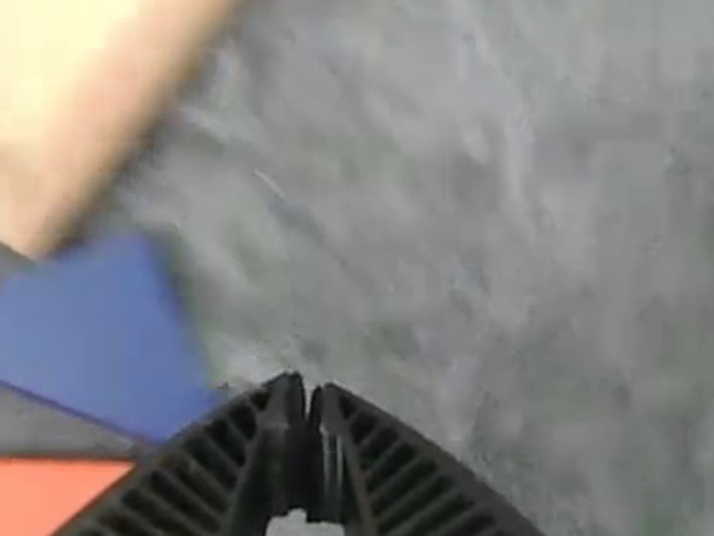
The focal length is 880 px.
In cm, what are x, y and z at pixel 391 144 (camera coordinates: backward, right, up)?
(-18.6, 0.7, 2.6)

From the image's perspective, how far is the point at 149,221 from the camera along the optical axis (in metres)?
0.176

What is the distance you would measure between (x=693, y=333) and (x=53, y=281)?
13.5cm

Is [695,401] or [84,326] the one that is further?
[695,401]

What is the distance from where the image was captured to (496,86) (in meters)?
0.191

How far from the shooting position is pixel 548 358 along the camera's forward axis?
18.9 cm

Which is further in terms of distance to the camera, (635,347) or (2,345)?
(635,347)

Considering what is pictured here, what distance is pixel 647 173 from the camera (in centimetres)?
19.6

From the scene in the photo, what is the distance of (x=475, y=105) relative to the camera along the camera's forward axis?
0.623ft

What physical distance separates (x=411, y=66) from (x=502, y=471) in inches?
3.45

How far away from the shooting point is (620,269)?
19.3 cm

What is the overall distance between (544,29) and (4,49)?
0.371 ft

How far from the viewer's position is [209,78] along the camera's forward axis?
179mm

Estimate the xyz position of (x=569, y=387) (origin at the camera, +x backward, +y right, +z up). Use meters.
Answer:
(-0.190, 0.046, -0.026)

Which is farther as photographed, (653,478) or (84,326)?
(653,478)

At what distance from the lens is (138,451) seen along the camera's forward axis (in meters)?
0.172

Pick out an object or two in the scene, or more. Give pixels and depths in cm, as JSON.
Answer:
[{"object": "purple triangle", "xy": [62, 333], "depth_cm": 16.5}]

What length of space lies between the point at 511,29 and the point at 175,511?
0.441ft
